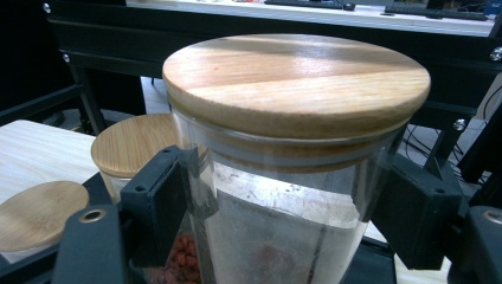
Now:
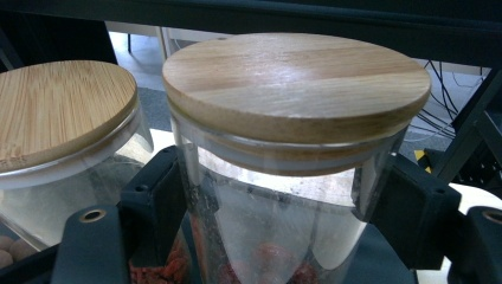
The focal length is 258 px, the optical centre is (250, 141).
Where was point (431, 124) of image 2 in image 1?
hidden
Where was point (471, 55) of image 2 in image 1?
[419, 119]
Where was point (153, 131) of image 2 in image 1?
hidden
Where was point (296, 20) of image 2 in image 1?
hidden
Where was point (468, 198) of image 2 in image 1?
hidden
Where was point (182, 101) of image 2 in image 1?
on the gripper
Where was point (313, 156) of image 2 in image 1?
on the gripper
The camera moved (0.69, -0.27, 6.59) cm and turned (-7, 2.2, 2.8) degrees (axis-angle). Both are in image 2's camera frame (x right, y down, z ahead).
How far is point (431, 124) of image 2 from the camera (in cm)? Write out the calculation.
Match in image 1: hidden, so can't triangulate
Depth by eye ≈ 141.7 cm
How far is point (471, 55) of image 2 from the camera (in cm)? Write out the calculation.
Match in image 1: (419, 119)
Lens distortion: small
Without the rotation = (419, 119) rotated by (7, -2.2, -2.8) degrees = (406, 80)
Disparity in x = 406 - 471 = -65 px
Pixels from centre = 406 - 250 = 156 px
Depth = (focal length * move right - pixels from centre * move ahead) / disparity = (258 * 0.69 - 156 * 6.59) / (-65) = (178.02 - 1028.04) / (-65) = -850.02 / (-65) = 13.1 cm
